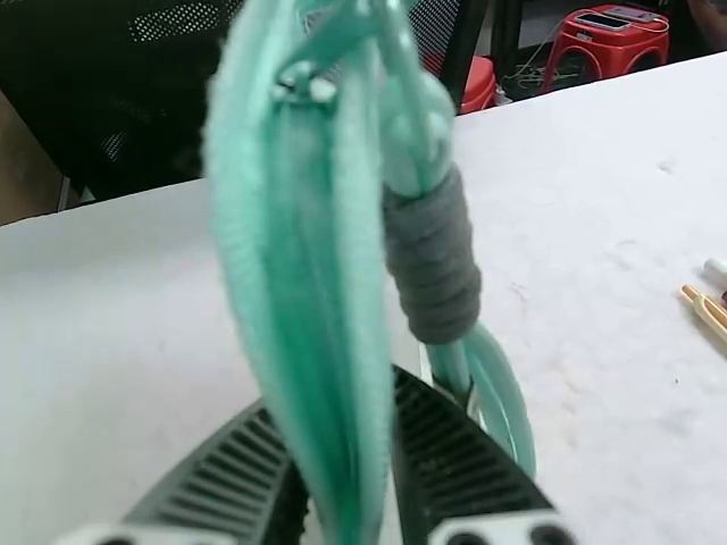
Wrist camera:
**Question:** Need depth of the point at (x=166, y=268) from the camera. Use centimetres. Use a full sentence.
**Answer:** The range from the camera to the point at (x=166, y=268) is 37.9 centimetres.

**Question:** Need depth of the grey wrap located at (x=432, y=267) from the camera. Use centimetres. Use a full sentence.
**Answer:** The range from the camera to the grey wrap located at (x=432, y=267) is 15.4 centimetres.

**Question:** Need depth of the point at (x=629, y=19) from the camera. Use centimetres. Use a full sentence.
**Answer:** The range from the camera to the point at (x=629, y=19) is 154.2 centimetres.

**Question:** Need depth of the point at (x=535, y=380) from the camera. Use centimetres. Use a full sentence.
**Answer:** The range from the camera to the point at (x=535, y=380) is 28.1 centimetres.

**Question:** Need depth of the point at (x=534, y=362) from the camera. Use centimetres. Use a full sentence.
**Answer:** The range from the camera to the point at (x=534, y=362) is 29.0 centimetres.

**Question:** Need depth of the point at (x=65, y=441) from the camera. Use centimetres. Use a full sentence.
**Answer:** The range from the camera to the point at (x=65, y=441) is 27.8 centimetres.

